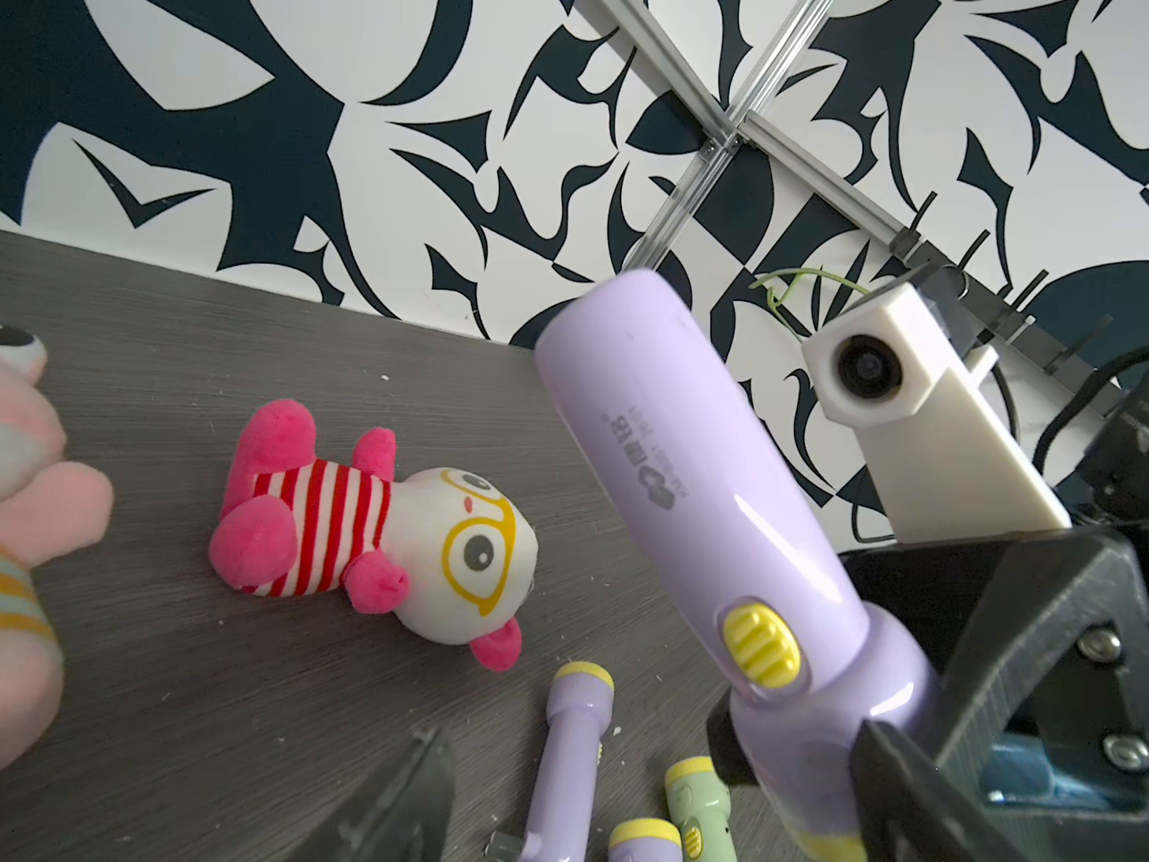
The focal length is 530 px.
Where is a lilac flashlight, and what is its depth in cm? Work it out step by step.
Location: (821, 662)
Opposite edges: (599, 286), (853, 739)
Apparent size = sqrt((853 - 599)^2 + (739 - 286)^2) = 519 px
True size: about 9.4 cm
Distance from the camera = focal length * true size / apparent size = 530 * 9.4 / 519 = 9.6 cm
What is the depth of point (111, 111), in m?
0.39
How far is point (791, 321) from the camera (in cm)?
79.1
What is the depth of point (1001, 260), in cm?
66.1
